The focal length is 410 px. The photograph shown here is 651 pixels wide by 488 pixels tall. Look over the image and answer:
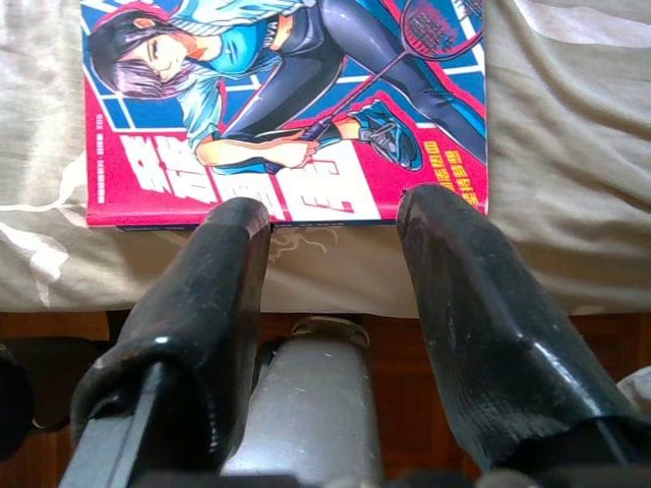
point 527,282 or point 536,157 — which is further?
point 536,157

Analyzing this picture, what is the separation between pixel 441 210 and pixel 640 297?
20.7 cm

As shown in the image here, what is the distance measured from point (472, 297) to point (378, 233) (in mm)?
154

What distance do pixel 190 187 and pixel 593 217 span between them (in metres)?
0.21

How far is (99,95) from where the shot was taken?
21.3 cm

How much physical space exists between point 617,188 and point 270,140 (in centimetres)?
17.7

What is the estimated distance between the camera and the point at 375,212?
199 millimetres

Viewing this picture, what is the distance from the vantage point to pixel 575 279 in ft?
0.72

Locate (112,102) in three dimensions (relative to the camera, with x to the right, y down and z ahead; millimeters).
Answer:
(-110, -73, 213)

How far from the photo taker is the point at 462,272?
0.07 m

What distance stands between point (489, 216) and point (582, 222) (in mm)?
48

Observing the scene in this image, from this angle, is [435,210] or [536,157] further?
[536,157]

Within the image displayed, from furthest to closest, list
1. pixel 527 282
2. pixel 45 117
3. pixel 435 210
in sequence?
pixel 45 117 → pixel 435 210 → pixel 527 282

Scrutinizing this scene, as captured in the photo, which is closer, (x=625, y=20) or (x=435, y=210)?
(x=435, y=210)

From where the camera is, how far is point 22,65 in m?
0.23

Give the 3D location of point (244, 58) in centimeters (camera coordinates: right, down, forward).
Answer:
(-4.0, -9.4, 20.7)

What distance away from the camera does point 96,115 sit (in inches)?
8.40

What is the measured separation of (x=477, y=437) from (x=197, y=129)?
192mm

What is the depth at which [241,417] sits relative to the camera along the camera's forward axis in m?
0.07

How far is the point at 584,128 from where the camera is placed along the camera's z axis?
20.2cm

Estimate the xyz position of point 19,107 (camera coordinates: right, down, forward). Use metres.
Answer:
(-0.173, -0.077, 0.233)

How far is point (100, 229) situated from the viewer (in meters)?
0.23

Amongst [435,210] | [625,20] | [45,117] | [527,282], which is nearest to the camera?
[527,282]
